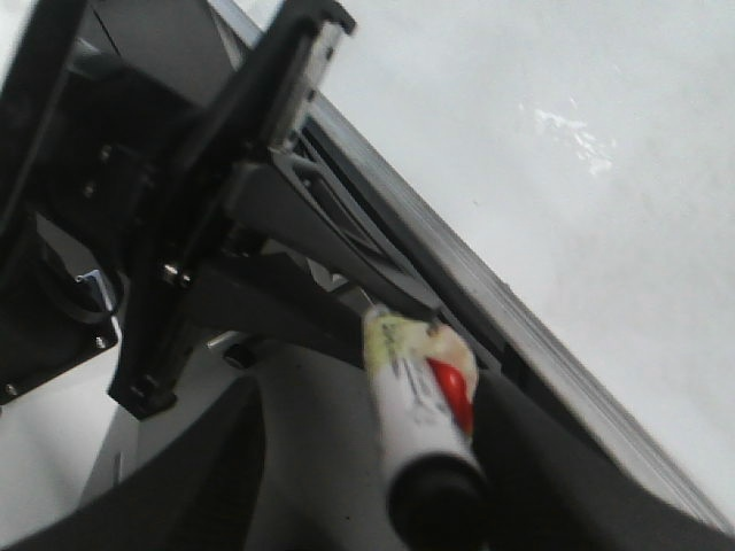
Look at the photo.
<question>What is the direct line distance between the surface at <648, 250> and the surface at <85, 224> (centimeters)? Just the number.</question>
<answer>22.5</answer>
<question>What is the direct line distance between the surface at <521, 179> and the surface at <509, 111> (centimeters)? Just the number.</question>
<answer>3.9</answer>
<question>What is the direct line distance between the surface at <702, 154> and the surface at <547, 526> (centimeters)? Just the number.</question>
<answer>21.3</answer>
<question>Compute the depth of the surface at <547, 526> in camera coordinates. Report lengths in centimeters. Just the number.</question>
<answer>7.5</answer>
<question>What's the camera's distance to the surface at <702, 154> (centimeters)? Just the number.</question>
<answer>23.6</answer>
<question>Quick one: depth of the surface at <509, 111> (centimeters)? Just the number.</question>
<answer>30.5</answer>
